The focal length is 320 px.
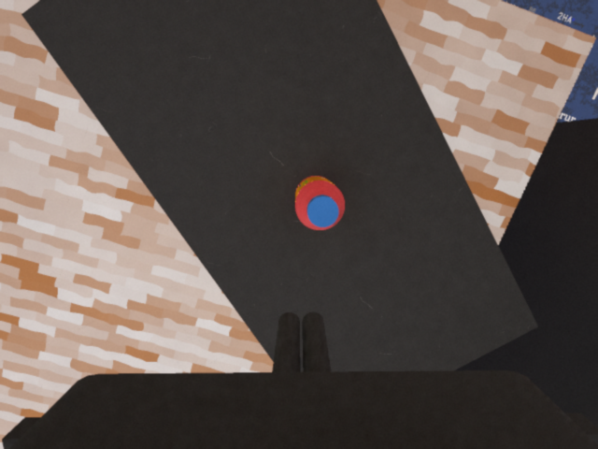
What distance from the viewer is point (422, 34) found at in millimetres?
379

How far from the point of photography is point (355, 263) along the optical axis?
0.439 metres

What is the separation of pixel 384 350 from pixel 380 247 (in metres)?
0.156

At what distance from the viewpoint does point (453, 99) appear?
39.6cm

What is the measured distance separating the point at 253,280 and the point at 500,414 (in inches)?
16.27

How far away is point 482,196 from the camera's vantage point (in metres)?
0.423

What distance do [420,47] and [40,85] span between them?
453 mm

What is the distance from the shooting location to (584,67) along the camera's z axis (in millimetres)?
1252

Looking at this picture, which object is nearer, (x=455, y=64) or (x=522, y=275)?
(x=455, y=64)

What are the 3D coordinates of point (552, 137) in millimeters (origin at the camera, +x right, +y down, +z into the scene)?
(580, -197, 738)

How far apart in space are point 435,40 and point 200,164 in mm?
319

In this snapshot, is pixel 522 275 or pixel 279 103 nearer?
pixel 279 103

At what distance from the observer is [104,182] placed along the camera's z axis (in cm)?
41.1

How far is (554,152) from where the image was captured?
720 millimetres

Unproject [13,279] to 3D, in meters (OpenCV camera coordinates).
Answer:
(-0.387, 0.074, 0.438)

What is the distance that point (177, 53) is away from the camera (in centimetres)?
37.8

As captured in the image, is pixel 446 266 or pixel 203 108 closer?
pixel 203 108
